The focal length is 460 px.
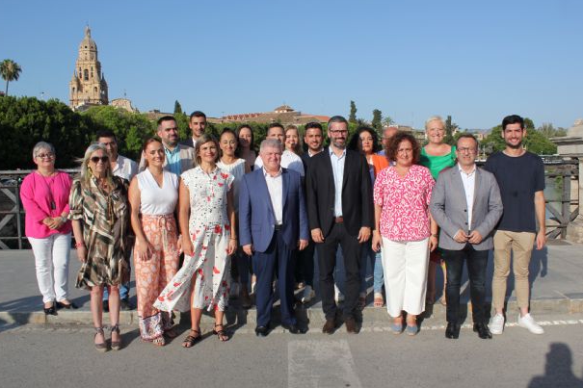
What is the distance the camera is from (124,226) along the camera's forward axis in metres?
4.22

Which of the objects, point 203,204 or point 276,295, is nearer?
point 203,204

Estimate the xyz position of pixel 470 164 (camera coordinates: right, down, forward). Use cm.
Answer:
(167, -28, 425)

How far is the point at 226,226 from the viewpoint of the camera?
14.2ft

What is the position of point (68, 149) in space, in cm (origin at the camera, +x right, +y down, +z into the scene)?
(-1939, -386, 4026)

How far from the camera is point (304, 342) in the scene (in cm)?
433

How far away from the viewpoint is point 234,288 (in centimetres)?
529

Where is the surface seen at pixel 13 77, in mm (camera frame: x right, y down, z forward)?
(-46176, -19339, 76731)

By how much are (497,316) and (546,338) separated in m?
0.45

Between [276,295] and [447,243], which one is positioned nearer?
[447,243]

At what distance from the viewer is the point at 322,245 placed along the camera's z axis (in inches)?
175

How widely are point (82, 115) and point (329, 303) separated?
147ft

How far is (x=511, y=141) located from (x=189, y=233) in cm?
317

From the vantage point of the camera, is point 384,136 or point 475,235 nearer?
point 475,235

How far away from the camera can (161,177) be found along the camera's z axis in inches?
167

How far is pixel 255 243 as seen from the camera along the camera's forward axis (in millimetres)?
4340

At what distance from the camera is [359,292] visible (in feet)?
15.0

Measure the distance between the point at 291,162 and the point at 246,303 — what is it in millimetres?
1648

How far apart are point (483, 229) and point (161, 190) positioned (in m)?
2.96

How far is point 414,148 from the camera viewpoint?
430 centimetres

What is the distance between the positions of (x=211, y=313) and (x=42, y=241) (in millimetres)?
1925
